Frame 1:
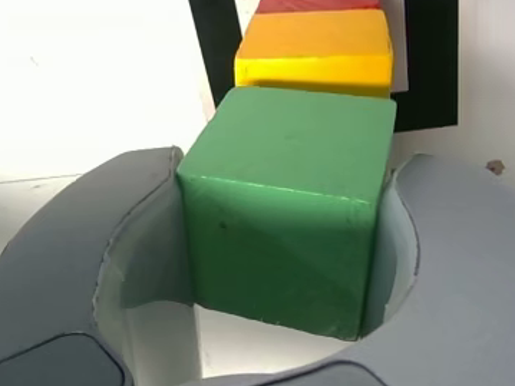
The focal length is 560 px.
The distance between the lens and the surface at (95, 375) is 6.8cm.
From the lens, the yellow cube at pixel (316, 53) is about 14.7cm away.
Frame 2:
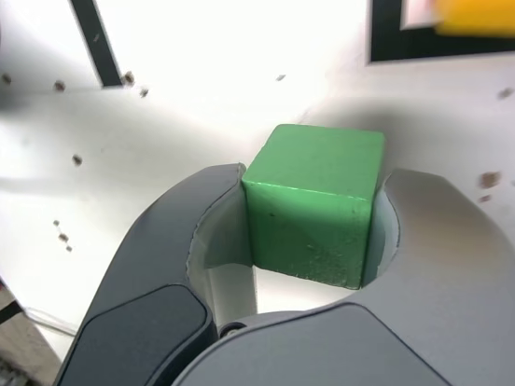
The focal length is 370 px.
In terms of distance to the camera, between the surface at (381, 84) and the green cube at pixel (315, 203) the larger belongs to the surface at (381, 84).
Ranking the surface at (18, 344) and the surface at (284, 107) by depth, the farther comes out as the surface at (18, 344).
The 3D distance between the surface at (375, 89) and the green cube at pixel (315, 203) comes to 14.5cm.
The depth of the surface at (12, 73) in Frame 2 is 28.5cm.
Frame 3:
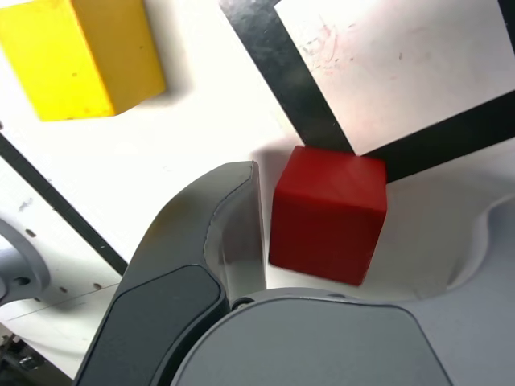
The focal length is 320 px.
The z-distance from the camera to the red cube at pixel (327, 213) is 10.7cm.
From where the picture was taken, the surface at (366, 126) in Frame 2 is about 23.4cm away.
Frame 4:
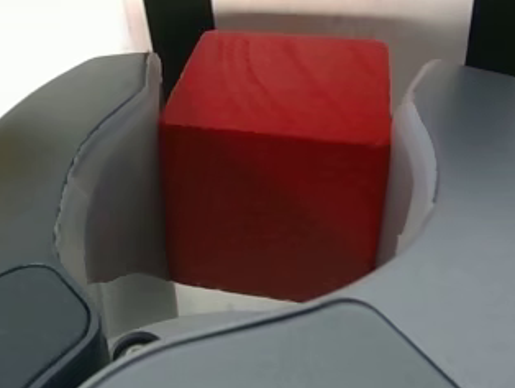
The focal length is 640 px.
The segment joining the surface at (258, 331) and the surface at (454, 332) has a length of 1.8cm.
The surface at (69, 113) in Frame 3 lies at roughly 12.2cm from the camera.
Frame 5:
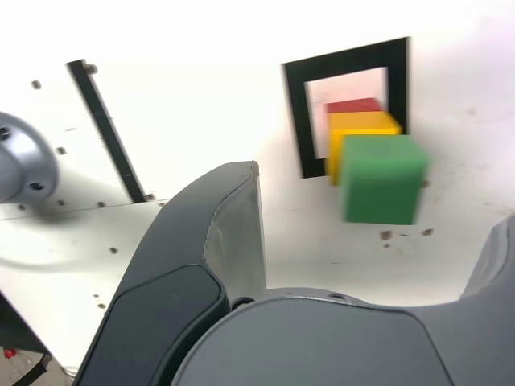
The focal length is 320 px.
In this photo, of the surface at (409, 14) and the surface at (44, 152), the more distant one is the surface at (44, 152).
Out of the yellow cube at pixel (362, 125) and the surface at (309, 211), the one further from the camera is the surface at (309, 211).
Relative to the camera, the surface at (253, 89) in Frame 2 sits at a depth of 24.0cm.
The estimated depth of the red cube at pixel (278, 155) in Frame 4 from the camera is 11.1cm.
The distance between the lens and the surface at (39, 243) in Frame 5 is 40.4cm.
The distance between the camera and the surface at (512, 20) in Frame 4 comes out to 15.4cm.
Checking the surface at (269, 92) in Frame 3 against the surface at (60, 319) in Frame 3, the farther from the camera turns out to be the surface at (60, 319) in Frame 3.
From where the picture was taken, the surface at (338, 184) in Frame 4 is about 11.2cm away.
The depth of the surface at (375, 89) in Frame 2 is 22.1cm.
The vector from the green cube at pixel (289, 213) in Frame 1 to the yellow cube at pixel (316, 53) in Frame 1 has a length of 5.8cm.
